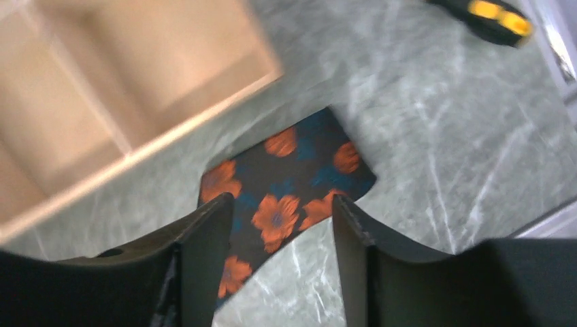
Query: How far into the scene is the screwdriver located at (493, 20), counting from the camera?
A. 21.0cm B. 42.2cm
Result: A
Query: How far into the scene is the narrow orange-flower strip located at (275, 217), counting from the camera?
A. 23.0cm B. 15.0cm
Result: A
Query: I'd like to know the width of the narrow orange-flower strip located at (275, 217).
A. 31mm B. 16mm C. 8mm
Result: A
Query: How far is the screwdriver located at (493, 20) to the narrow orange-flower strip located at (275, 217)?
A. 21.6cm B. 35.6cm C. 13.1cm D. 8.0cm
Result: A
